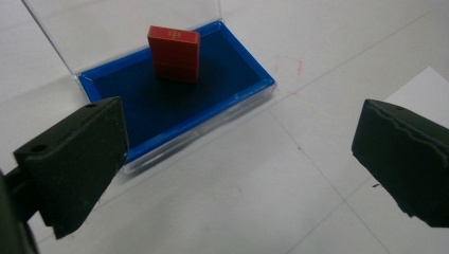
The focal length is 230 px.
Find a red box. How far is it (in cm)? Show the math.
Pixel: (174, 53)
Endpoints: (150, 51), (198, 58)
Apparent size = √((198 - 150)² + (58 - 51)²) = 49 px
Physical size ≈ 3.2 cm
Depth = focal length · physical size / apparent size = 230 · 3.2 / 49 = 15.0 cm
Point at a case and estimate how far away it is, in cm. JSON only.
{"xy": [175, 100], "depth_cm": 17.5}
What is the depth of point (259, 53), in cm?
22.5
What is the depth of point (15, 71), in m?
0.187
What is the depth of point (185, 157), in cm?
17.1
